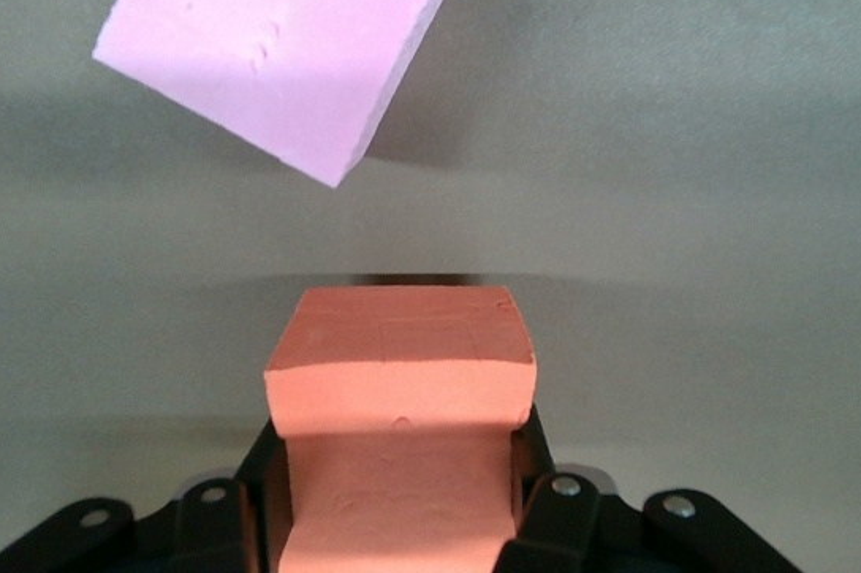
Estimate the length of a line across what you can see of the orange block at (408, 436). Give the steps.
True size ≈ 5.2 cm
Opposite edges: (282, 436), (508, 436)
Apparent size = 508 − 282 = 226 px
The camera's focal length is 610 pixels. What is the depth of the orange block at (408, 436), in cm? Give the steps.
Distance = focal length × true size ÷ apparent size = 610 × 5.2 ÷ 226 = 14.0 cm
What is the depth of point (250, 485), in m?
0.119
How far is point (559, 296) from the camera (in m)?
0.213
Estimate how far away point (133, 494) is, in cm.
22.5
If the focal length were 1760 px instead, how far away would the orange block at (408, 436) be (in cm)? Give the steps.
Distance = focal length × true size ÷ apparent size = 1760 × 5.2 ÷ 226 = 40.5 cm
